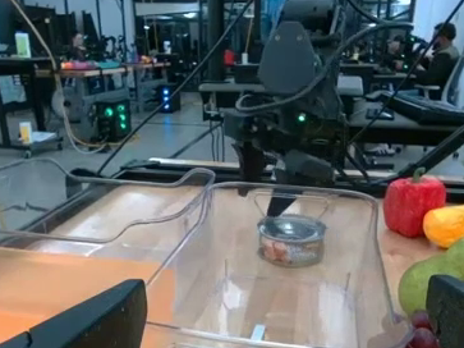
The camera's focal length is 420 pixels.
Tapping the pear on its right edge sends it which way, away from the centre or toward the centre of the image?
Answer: Toward the centre
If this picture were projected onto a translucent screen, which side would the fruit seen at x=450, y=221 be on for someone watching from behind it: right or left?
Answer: Left
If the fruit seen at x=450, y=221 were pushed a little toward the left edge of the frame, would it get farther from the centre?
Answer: No
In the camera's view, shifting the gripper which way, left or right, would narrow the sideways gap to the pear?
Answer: Right
